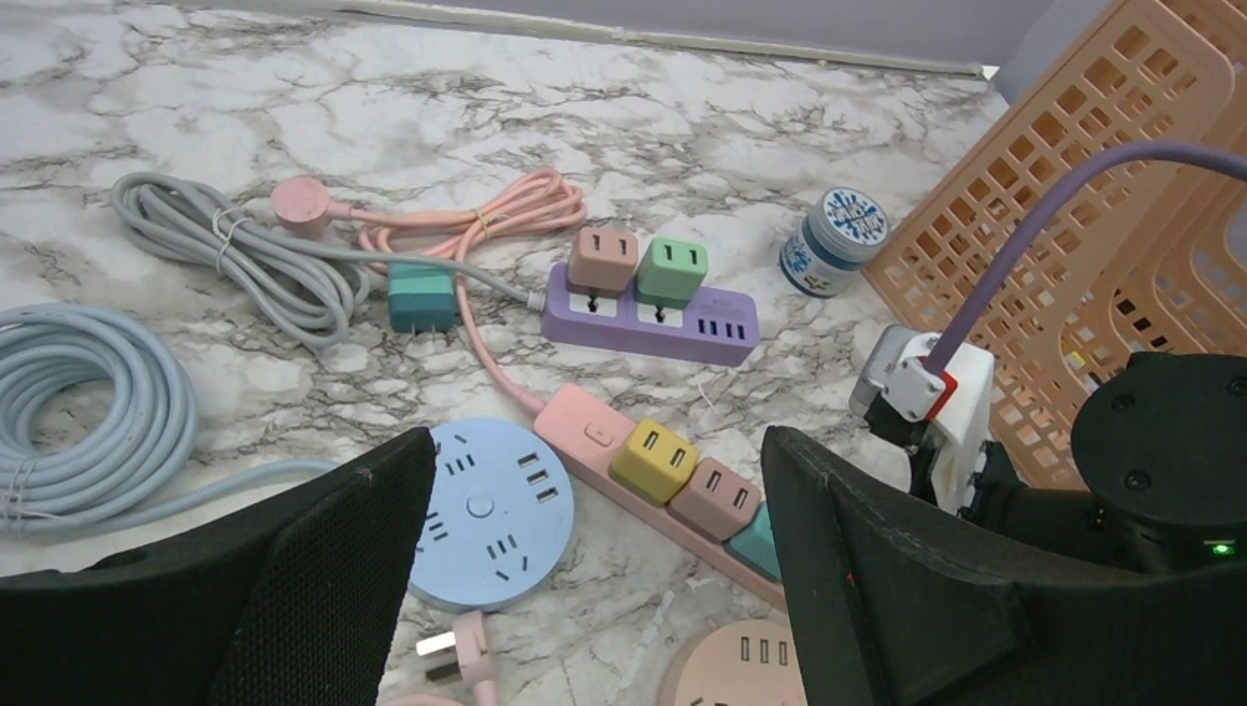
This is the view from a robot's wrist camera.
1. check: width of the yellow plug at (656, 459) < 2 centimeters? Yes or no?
no
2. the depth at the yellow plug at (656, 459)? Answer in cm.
35 centimeters
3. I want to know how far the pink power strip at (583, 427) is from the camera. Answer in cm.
40 centimeters
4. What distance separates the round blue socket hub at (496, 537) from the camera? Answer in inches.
14 inches
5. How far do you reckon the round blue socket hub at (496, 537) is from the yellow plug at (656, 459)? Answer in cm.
10 centimeters
